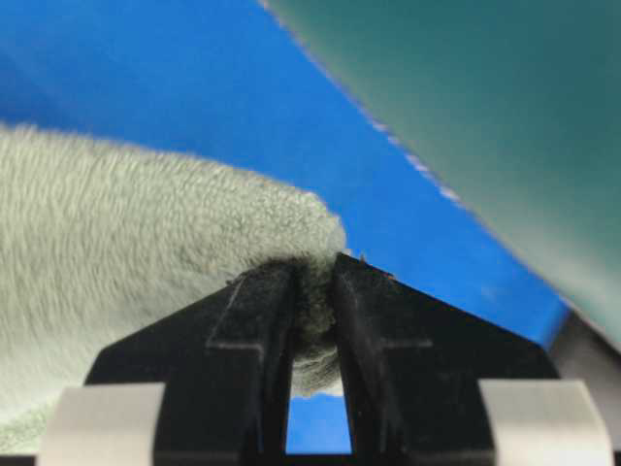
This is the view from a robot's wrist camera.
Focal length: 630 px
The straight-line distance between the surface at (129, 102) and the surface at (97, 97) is 18 millimeters.
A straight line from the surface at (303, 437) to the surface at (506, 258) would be 202 millimeters long.
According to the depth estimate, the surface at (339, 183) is 426 millimeters from the camera.
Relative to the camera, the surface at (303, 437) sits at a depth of 394 millimeters.
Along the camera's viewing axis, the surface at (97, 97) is 374 millimeters out.
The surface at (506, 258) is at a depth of 470 millimeters.
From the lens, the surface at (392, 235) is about 434 millimeters away.
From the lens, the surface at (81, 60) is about 374 millimeters away.
